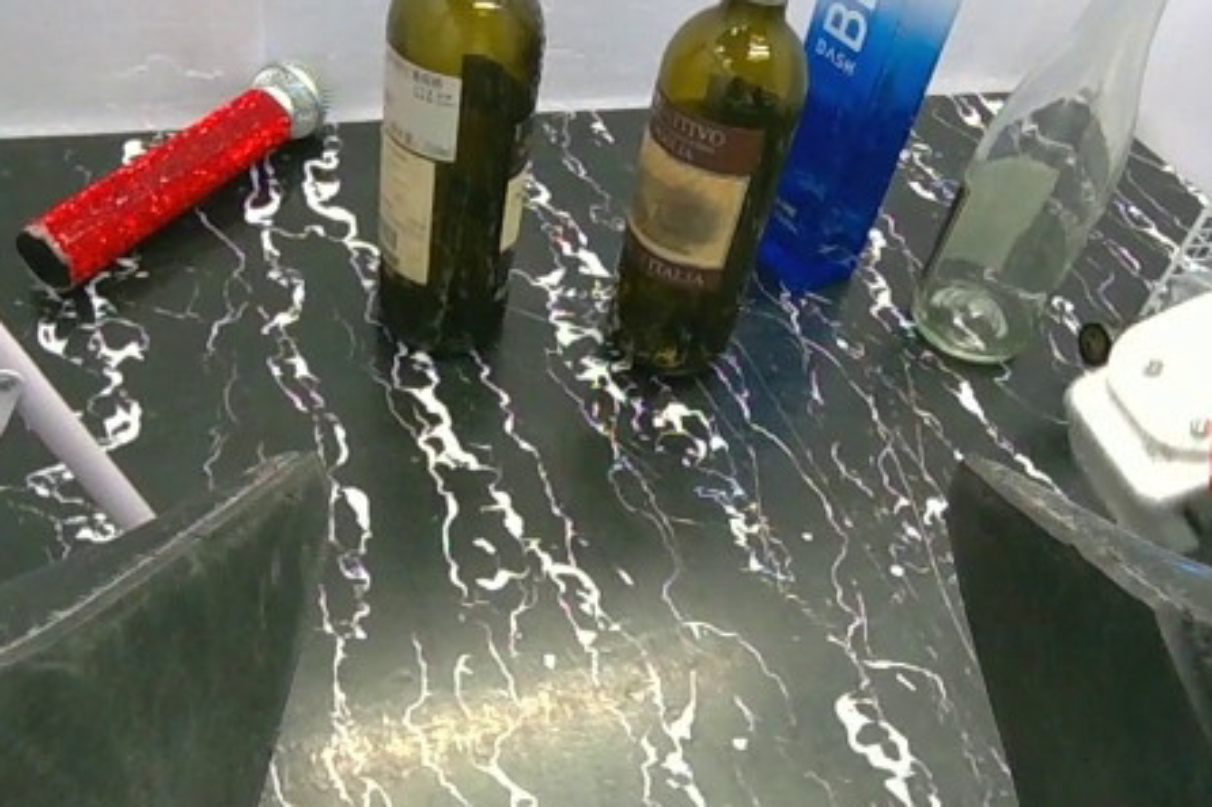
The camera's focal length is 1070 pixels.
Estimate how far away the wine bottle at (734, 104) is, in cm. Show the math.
Physical size ≈ 6.9 cm
Edges: (658, 81), (793, 123)
Size in the image = √((793 - 658)² + (123 - 81)²) = 141 px
Depth = focal length × physical size / size in the image = 1070 × 6.9 / 141 = 52.4 cm
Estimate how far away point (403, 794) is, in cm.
41.8
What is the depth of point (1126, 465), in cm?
23.7
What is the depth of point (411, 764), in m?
0.427
